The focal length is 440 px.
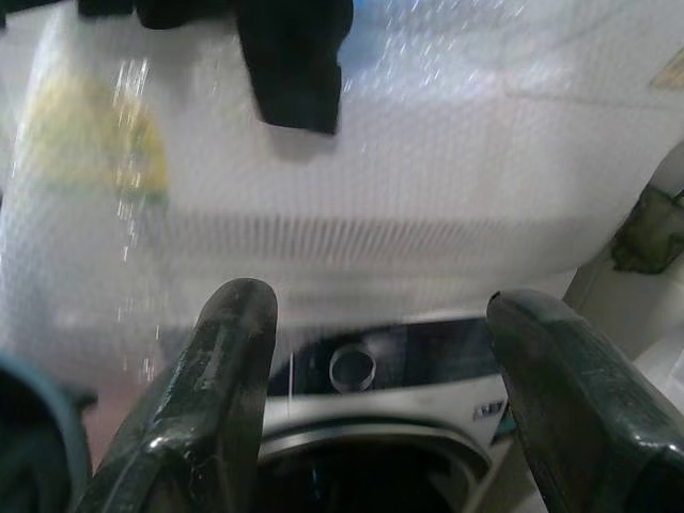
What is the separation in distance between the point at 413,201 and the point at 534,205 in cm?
11.7

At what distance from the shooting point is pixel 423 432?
517 millimetres

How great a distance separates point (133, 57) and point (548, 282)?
1.442ft

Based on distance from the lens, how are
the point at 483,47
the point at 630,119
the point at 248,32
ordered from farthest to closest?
the point at 630,119, the point at 483,47, the point at 248,32

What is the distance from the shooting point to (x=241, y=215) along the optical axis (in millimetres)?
317

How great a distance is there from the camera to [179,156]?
0.930 feet

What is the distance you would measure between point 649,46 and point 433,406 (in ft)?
1.35

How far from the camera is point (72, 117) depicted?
0.26m

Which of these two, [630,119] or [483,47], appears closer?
[483,47]

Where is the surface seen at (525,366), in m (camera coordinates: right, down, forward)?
(0.035, 0.022, 0.084)

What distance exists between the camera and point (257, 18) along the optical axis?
0.24 m

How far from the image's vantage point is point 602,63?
1.041 ft

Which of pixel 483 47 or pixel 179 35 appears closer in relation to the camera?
pixel 179 35

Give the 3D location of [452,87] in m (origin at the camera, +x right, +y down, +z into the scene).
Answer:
(0.076, -0.120, 0.304)

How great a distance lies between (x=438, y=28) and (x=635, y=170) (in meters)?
0.23

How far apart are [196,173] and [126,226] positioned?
0.193ft

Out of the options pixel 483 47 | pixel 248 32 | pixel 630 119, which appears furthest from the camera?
pixel 630 119

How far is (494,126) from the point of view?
32.3 centimetres

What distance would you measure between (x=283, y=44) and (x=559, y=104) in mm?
217

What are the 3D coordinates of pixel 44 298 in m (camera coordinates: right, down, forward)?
(-0.207, 0.029, 0.295)

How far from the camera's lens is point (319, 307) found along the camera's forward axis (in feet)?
1.31

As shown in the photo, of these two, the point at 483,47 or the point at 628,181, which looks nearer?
the point at 483,47

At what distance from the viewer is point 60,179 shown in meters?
0.27
